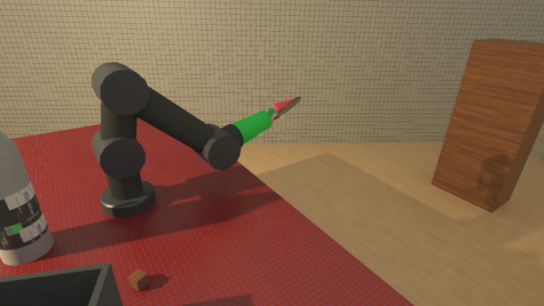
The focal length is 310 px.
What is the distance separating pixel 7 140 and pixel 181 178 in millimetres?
432

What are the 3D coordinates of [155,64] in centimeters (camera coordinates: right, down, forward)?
(-102.7, -78.5, 269.6)

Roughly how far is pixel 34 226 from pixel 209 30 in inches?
91.49

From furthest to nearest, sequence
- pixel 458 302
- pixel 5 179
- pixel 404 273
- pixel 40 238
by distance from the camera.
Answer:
pixel 404 273, pixel 458 302, pixel 40 238, pixel 5 179

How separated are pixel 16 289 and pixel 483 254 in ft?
6.94

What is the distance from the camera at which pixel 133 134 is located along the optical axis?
0.71 meters

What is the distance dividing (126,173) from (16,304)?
1.045ft

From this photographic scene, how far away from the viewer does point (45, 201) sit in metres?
0.80

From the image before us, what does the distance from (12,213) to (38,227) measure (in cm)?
6.3

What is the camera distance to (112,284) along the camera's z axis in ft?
1.53

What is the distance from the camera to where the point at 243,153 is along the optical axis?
2.90 m

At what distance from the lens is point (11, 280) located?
0.43 metres

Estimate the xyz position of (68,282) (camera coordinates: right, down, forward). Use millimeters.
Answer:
(-301, 192, 452)

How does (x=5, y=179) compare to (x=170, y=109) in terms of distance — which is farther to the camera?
(x=170, y=109)

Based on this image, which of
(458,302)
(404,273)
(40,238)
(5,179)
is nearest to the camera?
(5,179)

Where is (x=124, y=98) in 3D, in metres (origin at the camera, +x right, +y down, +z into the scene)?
(-0.313, -0.117, 0.650)

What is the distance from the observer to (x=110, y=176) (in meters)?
0.73

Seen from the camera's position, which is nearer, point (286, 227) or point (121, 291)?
point (121, 291)

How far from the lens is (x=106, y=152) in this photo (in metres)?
0.67

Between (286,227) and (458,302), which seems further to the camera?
(458,302)

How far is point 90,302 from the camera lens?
1.320 ft

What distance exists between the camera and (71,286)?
1.495 ft

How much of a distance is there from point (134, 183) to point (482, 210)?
91.51 inches
